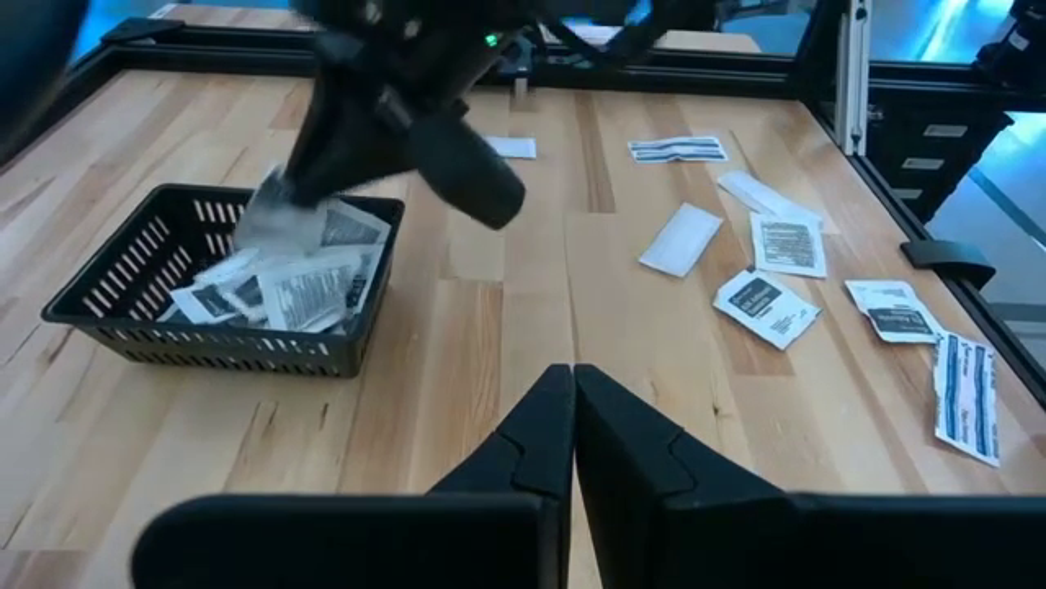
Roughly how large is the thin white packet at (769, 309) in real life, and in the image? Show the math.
Actual span ≈ 5.7 cm
Edges: (728, 282), (803, 331)
Span in the image = √((803 − 728)² + (331 − 282)²) = 90 px
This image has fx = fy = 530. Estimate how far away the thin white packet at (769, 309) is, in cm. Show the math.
Depth = focal length × actual span ÷ span in the image = 530 × 5.7 ÷ 90 = 33.6 cm
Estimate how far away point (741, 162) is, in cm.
48.0
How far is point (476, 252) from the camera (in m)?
0.378
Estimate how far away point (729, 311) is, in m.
0.347
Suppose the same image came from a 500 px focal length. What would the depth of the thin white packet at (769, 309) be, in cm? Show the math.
Depth = focal length × actual span ÷ span in the image = 500 × 5.7 ÷ 90 = 31.7 cm
